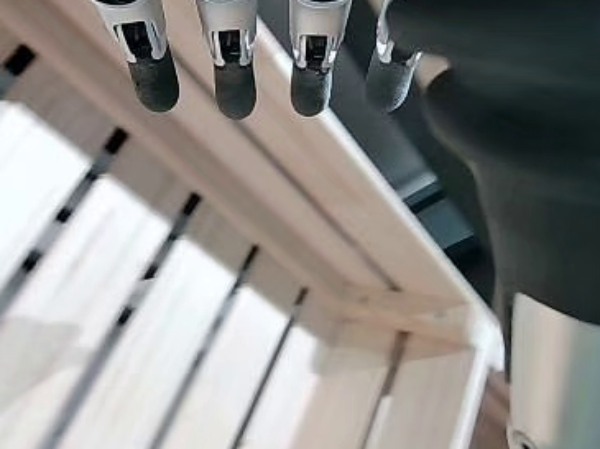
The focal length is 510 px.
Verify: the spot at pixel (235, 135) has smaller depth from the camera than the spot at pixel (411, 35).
No.

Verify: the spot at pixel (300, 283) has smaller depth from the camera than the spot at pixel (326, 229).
No.

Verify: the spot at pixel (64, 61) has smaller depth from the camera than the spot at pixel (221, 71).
No.

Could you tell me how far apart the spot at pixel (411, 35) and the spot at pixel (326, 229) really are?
35.0 centimeters.

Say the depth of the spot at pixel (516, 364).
9.0 centimeters.

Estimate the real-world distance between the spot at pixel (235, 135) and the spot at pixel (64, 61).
11.8 centimeters.

